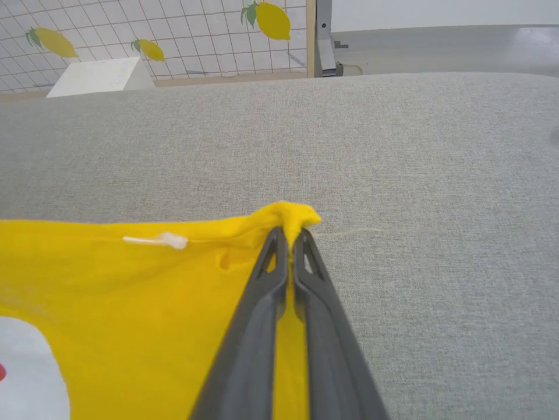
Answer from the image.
<question>Depth to point x=500, y=42, please.</question>
<answer>From the lens, point x=500, y=42 is about 86.5 centimetres away.</answer>
<question>Depth to point x=459, y=291, please.</question>
<answer>From the lens, point x=459, y=291 is about 17.6 centimetres away.</answer>
<question>Depth to point x=193, y=203, please.</question>
<answer>From the lens, point x=193, y=203 is about 22.4 centimetres away.</answer>
<question>Depth to point x=356, y=69, please.</question>
<answer>From the lens, point x=356, y=69 is about 86.1 centimetres away.</answer>
<question>Depth to point x=547, y=264, please.</question>
<answer>From the lens, point x=547, y=264 is about 18.5 centimetres away.</answer>
<question>Depth to point x=371, y=305, please.</question>
<answer>From the lens, point x=371, y=305 is about 17.4 centimetres away.</answer>
<question>How much distance lies between point x=356, y=69 and point x=547, y=264, point to point?</question>
<answer>From point x=356, y=69 to point x=547, y=264 it is 81.8 centimetres.</answer>
